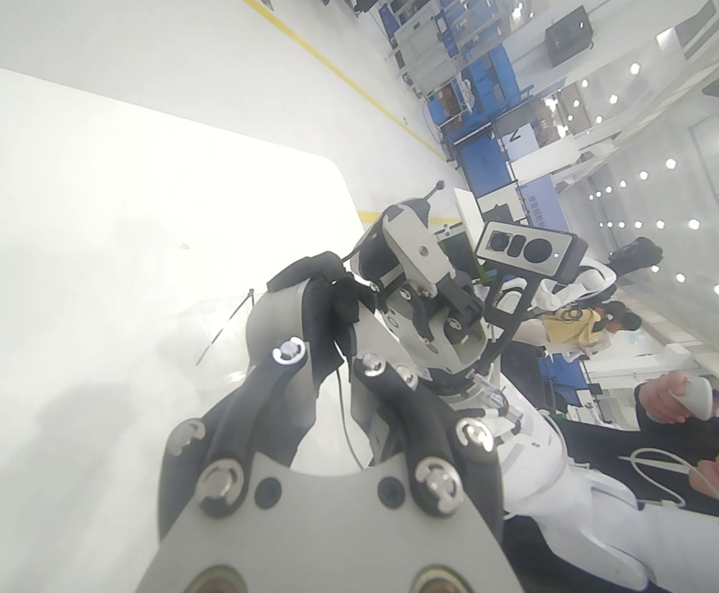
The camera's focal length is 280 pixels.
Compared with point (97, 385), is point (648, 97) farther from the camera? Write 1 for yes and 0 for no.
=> 1
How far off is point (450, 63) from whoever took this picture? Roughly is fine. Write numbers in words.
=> fifteen feet
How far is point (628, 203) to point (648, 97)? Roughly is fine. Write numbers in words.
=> seven feet
